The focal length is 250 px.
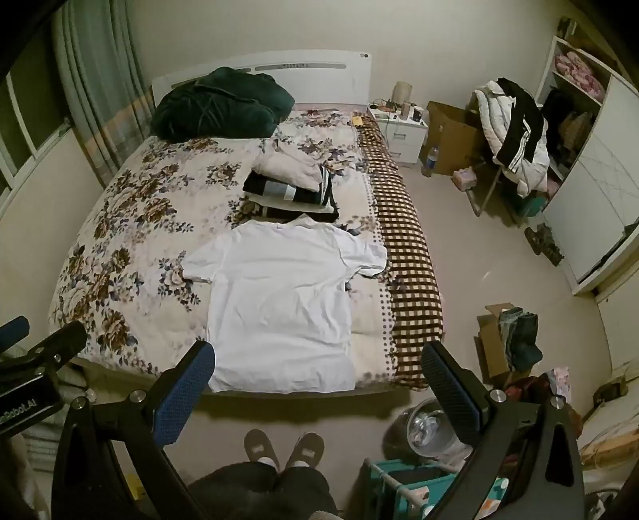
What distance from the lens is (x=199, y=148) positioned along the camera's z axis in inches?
56.67

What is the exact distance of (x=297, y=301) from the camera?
2.836 feet

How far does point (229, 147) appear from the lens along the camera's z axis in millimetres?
1443

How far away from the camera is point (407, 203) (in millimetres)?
1162

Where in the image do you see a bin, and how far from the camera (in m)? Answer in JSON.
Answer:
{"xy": [427, 432], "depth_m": 1.000}

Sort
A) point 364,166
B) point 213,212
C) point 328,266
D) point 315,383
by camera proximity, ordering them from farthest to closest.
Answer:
point 364,166, point 213,212, point 328,266, point 315,383

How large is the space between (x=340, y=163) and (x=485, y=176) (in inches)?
77.43

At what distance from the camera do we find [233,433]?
1065 mm

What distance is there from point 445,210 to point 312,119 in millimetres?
1447

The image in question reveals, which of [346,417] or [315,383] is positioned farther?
[346,417]

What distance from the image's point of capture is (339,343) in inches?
31.79

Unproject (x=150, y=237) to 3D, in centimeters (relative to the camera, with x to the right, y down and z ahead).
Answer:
(-83.1, -17.7, 100.9)

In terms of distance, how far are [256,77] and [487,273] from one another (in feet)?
8.307

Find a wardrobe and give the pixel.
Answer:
[599,180]

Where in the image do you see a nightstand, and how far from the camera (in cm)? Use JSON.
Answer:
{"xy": [403, 128], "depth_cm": 191.9}

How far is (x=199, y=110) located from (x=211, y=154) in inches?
16.80

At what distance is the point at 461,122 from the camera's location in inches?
80.57

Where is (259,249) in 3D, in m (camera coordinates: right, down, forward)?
(-0.237, -0.097, 0.989)

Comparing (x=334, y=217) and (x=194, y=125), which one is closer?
(x=334, y=217)

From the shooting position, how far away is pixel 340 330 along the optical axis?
0.825 metres
